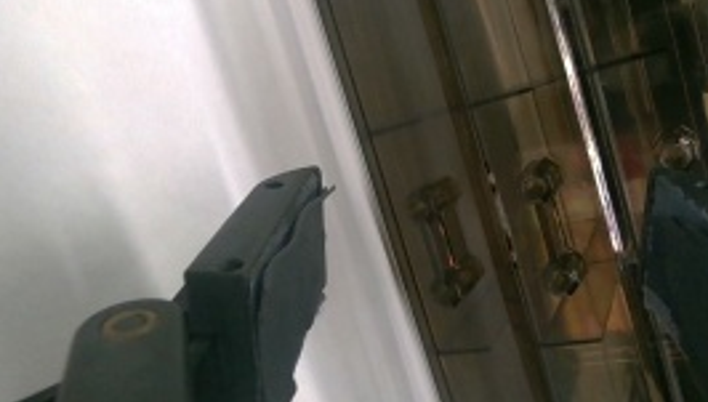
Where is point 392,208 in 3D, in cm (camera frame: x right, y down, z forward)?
(1.2, 0.2, 17.4)

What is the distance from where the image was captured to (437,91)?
157 mm

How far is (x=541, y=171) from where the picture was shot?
0.480 ft

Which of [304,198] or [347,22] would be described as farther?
[347,22]

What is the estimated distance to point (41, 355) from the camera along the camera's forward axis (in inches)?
3.81

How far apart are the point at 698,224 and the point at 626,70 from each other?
2.52 inches

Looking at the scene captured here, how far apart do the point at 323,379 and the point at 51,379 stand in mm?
64

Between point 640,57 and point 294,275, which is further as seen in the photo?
point 640,57

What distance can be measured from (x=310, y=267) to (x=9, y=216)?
46 mm

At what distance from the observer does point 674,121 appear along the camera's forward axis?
0.125 metres

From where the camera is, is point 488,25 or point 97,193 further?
point 488,25

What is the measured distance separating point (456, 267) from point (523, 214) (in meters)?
0.027

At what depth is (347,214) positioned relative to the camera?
0.537 feet

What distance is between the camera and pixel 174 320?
0.068 metres

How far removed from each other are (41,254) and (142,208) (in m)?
0.020

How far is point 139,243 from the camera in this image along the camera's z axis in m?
0.113

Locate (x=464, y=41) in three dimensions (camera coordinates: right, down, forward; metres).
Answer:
(0.029, -0.042, 0.149)

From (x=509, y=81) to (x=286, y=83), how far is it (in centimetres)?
5.8

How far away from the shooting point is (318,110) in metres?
0.161

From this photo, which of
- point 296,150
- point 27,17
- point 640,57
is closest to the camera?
point 27,17

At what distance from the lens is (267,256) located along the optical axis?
7.6 centimetres

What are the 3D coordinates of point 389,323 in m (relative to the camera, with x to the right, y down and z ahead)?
(0.011, 0.036, 0.171)

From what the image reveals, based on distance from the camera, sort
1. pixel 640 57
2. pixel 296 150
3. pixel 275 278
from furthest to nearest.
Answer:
pixel 296 150 → pixel 640 57 → pixel 275 278
